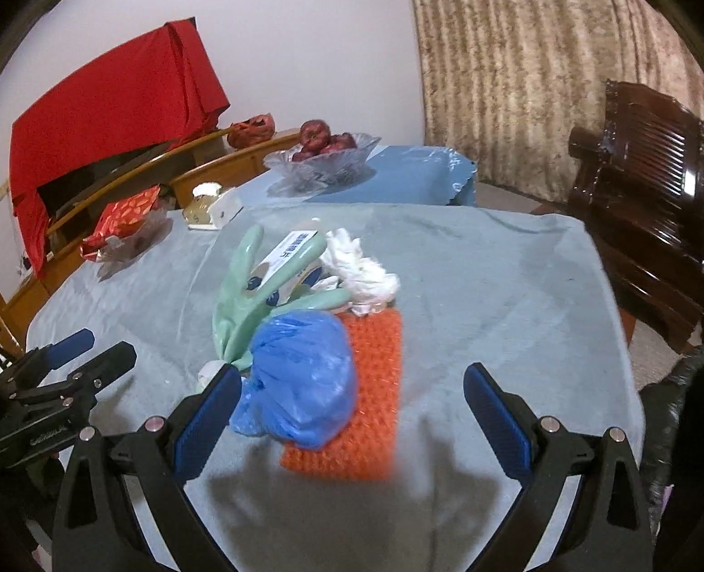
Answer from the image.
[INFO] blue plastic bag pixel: (303, 379)
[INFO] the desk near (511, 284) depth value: 24.1 cm
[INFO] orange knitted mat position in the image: (366, 402)
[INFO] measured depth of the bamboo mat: No bamboo mat in this image
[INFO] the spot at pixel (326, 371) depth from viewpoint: 13.6 cm
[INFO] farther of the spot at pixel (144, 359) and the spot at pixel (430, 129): The spot at pixel (430, 129)
